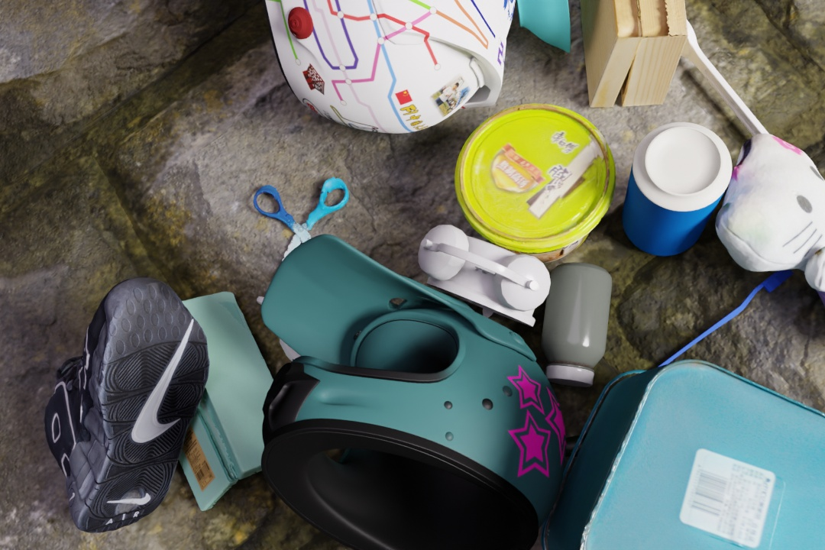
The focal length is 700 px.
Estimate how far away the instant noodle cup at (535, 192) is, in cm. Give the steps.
Edges: (454, 182), (615, 182)
Physical size ≈ 15.4 cm
Size in the image = 615 − 454 = 161 px
Distance = focal length × physical size / size in the image = 700 × 15.4 / 161 = 67.0 cm
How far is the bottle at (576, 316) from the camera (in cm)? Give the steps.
Edges: (583, 262), (569, 385)
Physical size ≈ 11.5 cm
Size in the image = √((583 − 569)² + (385 − 262)²) = 124 px
Distance = focal length × physical size / size in the image = 700 × 11.5 / 124 = 64.9 cm
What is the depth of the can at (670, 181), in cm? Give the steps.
Edges: (674, 122), (674, 255)
Physical size ≈ 11.9 cm
Size in the image = 255 − 122 = 133 px
Distance = focal length × physical size / size in the image = 700 × 11.9 / 133 = 62.6 cm
